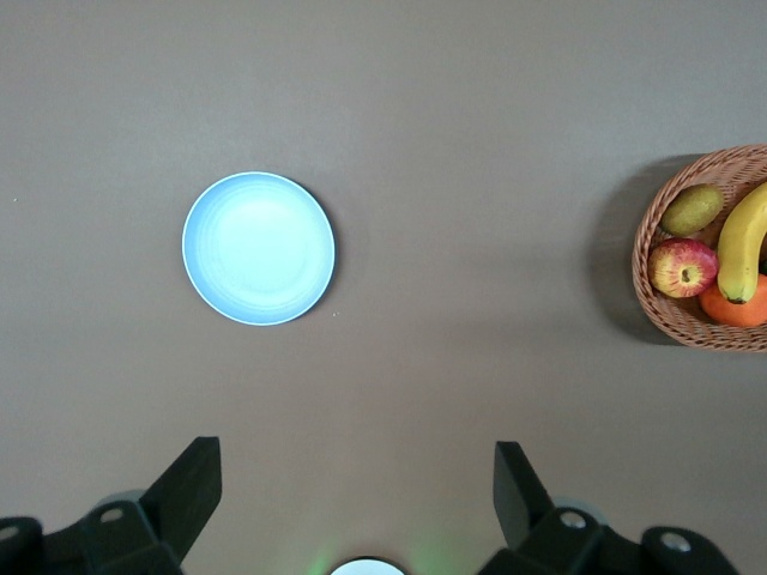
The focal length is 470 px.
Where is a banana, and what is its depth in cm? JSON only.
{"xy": [744, 230], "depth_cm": 54.3}
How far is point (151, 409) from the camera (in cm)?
67.5
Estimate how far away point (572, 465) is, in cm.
67.2
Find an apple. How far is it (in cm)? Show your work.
Pixel: (683, 266)
Edge pixels: (683, 238), (683, 296)
Span in the image = 296 - 238 = 58 px
Actual span: about 6.8 cm
Distance = focal length * actual span / span in the image = 470 * 6.8 / 58 = 55.1 cm
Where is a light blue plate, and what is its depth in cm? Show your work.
Pixel: (257, 244)
Edge pixels: (258, 173), (258, 325)
Span in the image = 325 - 173 = 152 px
Actual span: about 19.8 cm
Distance = focal length * actual span / span in the image = 470 * 19.8 / 152 = 61.2 cm
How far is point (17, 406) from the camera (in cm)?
68.0
